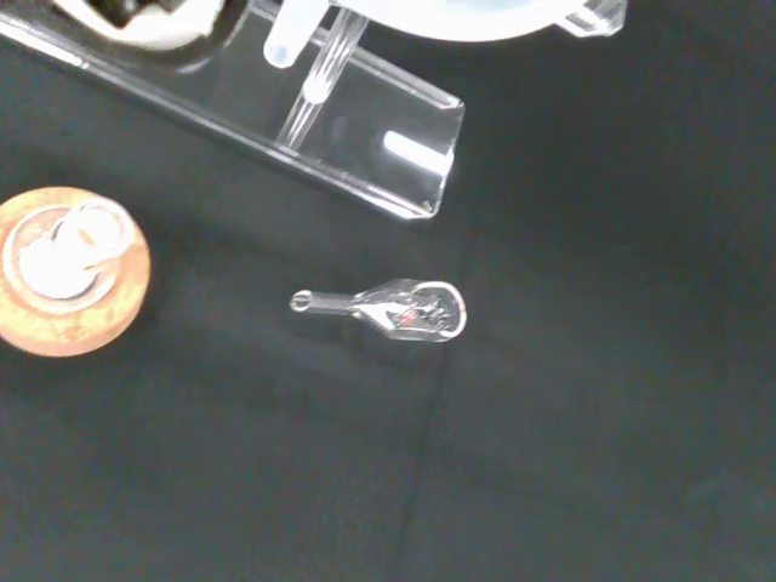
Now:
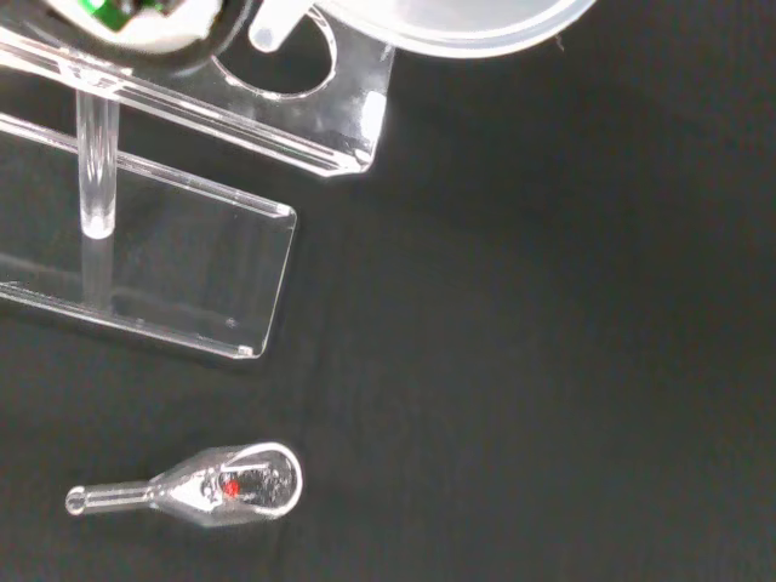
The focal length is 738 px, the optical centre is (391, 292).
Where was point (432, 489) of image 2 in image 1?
[559, 344]
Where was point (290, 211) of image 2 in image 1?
[459, 104]
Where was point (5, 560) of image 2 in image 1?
[246, 338]
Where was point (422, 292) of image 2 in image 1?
[558, 188]
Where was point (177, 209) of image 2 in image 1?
[371, 90]
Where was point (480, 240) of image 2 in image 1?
[607, 152]
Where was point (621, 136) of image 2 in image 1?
[726, 83]
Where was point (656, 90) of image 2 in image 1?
[757, 48]
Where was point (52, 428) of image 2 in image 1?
[279, 246]
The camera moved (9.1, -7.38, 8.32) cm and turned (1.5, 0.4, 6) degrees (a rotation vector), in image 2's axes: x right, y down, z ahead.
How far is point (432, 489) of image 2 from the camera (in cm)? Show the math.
Match in image 1: (559, 344)
Lens distortion: small
With the camera's turn undone = (559, 344) rotated by (-1.5, -0.4, -6) degrees = (559, 346)
Parallax in y = 346 - 489 = -143 px
Pixels from centre = 346 - 292 = 54 px
Depth = (focal length × move down - pixels from centre × move ahead) / parallax = (738 × (-7.38) - 54 × 8.32) / (-143) = (-5446.44 - 449.28) / (-143) = -5895.72 / (-143) = 41.2 cm
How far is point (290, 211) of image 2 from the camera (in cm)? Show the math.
Match in image 1: (459, 104)
Lens distortion: small
With the camera's turn undone = (459, 104) rotated by (-1.5, -0.4, -6) degrees = (435, 119)
Parallax in x = 435 - 290 = 145 px
Pixels from centre = 435 - 391 = 44 px
Depth = (focal length × move right - pixels from centre × move ahead) / parallax = (738 × 9.1 - 44 × 8.32) / 145 = (6715.8 - 366.08) / 145 = 6349.72 / 145 = 43.8 cm
